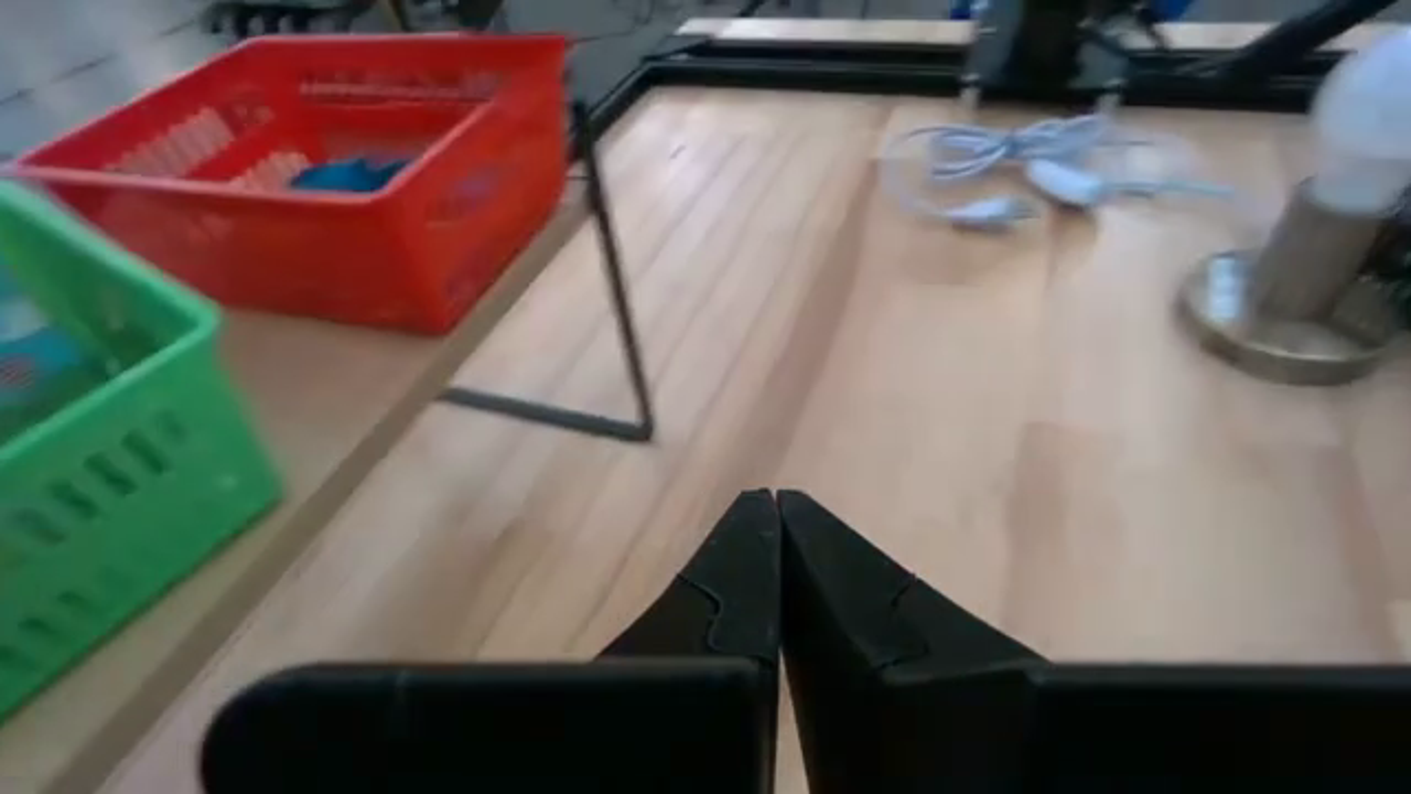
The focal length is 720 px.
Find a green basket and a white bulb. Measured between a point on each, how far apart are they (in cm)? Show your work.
Green basket: pixel (139, 477), depth ≈ 15.4 cm
White bulb: pixel (1363, 95), depth ≈ 30.1 cm
Difference in the image plane ≈ 42.8 cm
Depth difference = 30.1 - 15.4 = 14.7 cm
Distance = √(difference in the image plane² + depth difference²) = √(42.8² + 14.7²) = 45.3 cm
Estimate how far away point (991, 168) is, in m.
0.535
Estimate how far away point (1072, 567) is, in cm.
30.5
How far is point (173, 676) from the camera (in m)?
0.164
